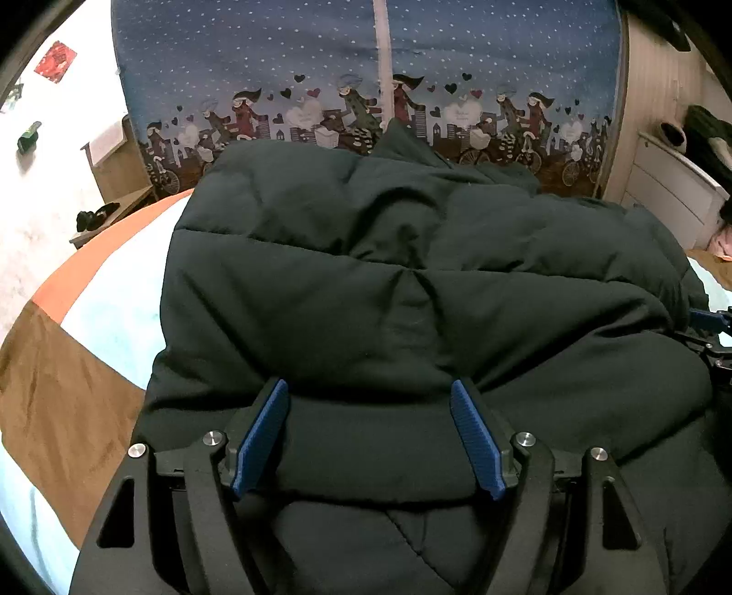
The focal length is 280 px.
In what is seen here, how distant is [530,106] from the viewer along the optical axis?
510 mm

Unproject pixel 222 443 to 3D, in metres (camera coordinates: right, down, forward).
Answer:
(-0.044, 0.040, 0.070)

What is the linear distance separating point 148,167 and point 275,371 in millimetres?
936

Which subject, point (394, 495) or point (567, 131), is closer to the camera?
point (394, 495)

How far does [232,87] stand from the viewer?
0.450m

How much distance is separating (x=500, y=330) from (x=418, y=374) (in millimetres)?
47

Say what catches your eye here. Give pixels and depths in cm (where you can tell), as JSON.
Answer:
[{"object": "low wooden table", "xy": [122, 212]}, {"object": "blue curtain", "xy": [366, 69], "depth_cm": 40.9}, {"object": "dark green quilted puffer jacket", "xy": [412, 256]}]

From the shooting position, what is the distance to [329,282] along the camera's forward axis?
128 millimetres

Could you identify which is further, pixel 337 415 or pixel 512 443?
pixel 337 415

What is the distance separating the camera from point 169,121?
492mm

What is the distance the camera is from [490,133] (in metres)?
0.587

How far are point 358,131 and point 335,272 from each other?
551 mm

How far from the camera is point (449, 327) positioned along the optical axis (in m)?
0.129

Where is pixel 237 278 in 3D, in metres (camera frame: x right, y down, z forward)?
(-0.065, -0.015, 0.129)

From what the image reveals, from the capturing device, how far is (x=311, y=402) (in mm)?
120

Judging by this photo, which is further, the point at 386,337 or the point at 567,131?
the point at 567,131

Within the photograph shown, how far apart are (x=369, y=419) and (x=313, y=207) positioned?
114 mm

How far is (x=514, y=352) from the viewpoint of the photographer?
12.4cm
